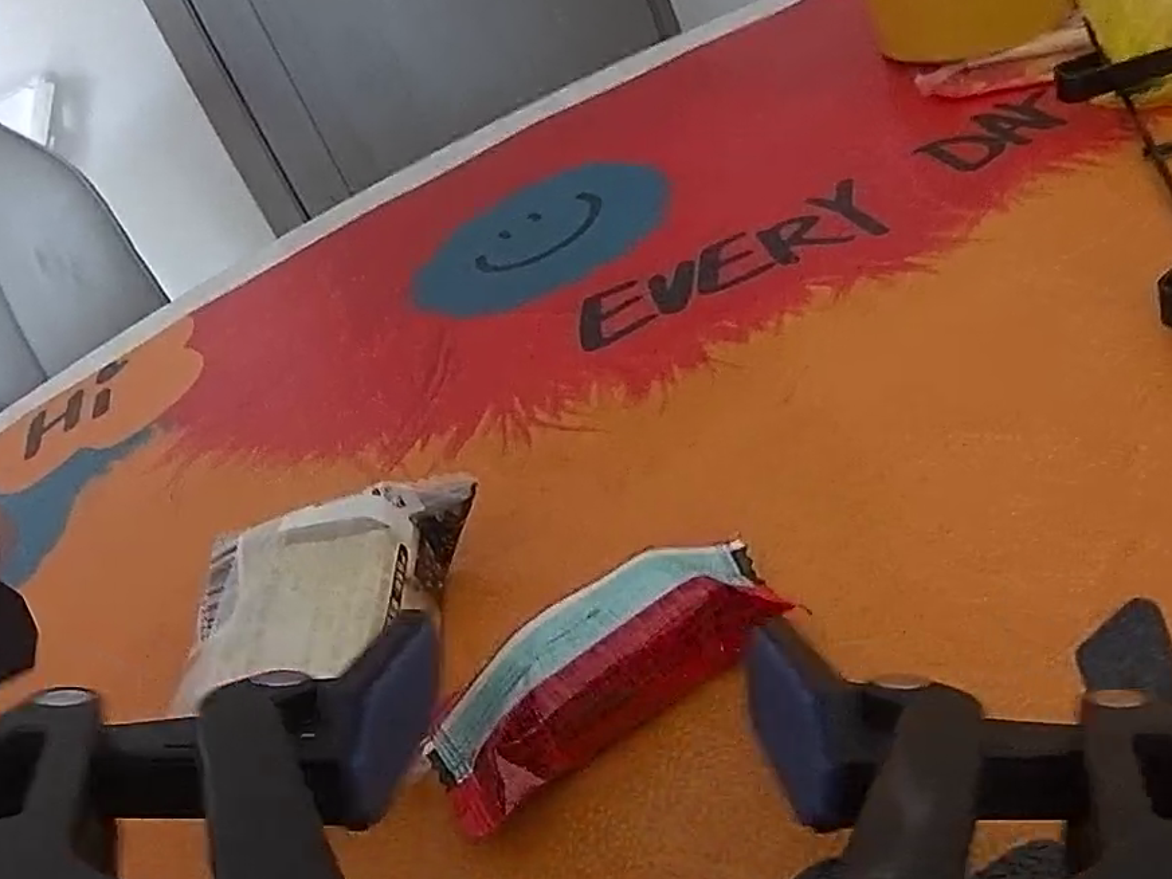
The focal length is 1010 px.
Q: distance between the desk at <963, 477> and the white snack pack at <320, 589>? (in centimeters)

13 centimeters.

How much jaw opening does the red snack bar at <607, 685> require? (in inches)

1 inch.

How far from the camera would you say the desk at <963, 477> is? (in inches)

7 inches.

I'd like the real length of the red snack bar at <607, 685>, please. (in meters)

0.07 meters.

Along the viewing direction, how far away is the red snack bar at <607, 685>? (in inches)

6 inches.

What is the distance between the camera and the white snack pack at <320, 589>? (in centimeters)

19 centimeters.

